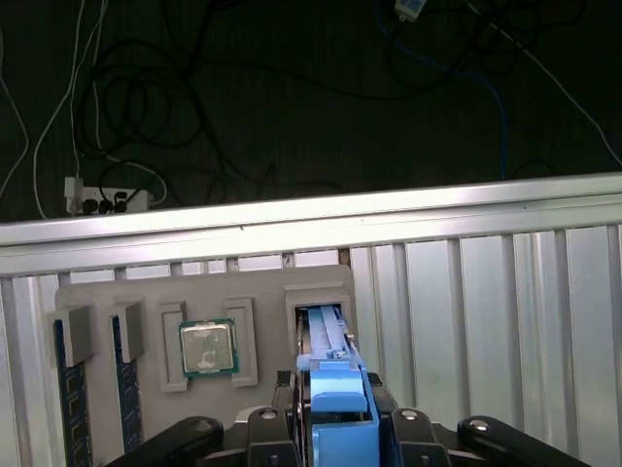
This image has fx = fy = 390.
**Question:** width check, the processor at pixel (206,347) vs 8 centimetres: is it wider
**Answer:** No

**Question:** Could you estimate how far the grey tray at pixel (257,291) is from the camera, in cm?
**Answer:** Around 26.6 centimetres

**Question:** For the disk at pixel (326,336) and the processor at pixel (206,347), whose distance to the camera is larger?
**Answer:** The processor

